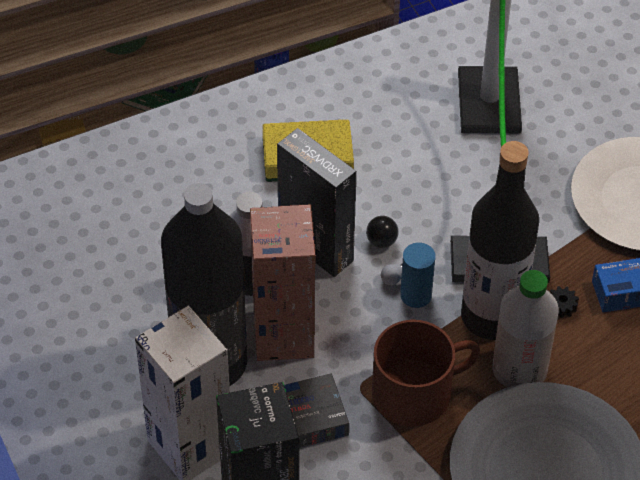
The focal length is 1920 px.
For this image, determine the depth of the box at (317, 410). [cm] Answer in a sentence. Looking through the camera, the box at (317, 410) is about 218 cm away.
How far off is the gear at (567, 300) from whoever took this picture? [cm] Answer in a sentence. Along the camera's viewing axis, the gear at (567, 300) is 229 cm out.
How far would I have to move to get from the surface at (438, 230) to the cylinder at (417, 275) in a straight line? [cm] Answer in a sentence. The cylinder at (417, 275) lies at a distance from the surface at (438, 230) of about 14 cm.
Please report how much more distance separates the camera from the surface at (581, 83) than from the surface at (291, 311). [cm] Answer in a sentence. The offset in depth of the surface at (581, 83) relative to the surface at (291, 311) is 35 cm.
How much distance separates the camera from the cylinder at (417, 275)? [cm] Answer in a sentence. Measured from the camera, the cylinder at (417, 275) is 225 cm away.
